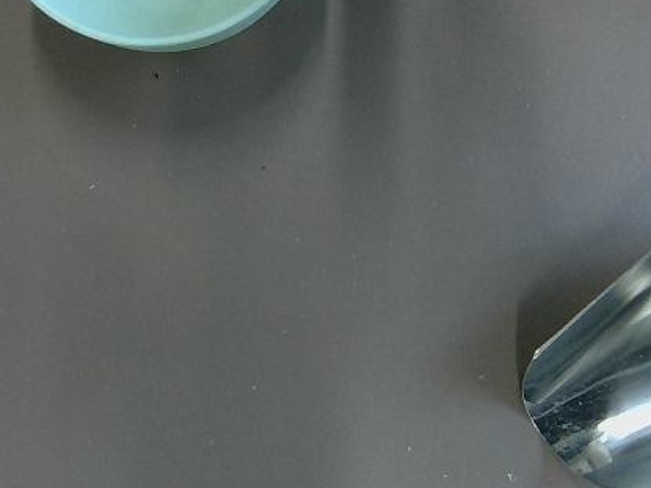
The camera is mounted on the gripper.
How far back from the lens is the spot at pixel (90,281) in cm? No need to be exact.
33 cm
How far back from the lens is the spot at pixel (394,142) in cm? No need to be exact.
33 cm
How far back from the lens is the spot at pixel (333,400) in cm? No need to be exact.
32 cm
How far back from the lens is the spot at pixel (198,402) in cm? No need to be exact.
33 cm
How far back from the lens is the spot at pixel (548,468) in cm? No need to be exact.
32 cm
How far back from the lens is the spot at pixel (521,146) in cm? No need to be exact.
32 cm
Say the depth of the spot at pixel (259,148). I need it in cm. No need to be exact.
33 cm
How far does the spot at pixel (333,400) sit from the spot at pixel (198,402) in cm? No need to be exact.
6 cm
